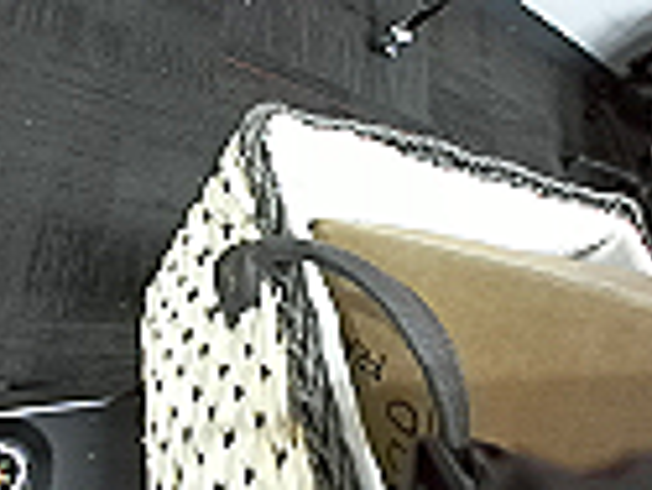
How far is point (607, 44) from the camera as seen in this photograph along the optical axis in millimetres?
1787

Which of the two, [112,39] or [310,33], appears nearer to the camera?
[112,39]

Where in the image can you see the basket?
[206,393]

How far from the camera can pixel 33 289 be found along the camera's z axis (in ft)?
2.415

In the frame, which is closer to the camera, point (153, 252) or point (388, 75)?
point (153, 252)

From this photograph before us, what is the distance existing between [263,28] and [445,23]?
708 mm

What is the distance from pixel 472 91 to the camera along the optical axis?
4.937 ft

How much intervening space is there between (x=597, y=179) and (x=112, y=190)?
69.69 inches

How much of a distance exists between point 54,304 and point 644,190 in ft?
6.428

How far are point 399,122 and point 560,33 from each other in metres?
0.978

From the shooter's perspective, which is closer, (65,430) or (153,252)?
(65,430)

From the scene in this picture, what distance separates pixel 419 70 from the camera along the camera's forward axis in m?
1.378

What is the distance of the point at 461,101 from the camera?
1.457 m

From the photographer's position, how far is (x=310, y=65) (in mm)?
1147

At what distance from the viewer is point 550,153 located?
1694 millimetres

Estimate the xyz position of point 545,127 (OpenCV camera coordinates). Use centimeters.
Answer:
(82.9, -44.4, 171.9)

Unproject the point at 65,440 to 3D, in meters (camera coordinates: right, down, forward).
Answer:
(-0.263, 0.199, 0.486)

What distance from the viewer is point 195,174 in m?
0.920

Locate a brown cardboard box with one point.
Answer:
[581, 351]
